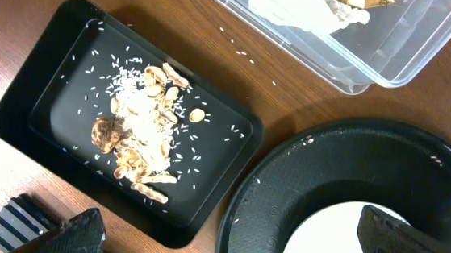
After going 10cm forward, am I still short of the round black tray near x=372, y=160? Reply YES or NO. YES
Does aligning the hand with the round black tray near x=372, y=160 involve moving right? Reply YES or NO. YES
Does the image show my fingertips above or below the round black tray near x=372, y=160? below
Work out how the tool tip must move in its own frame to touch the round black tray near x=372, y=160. 17.8cm to the right / 11.2cm down / 21.3cm forward
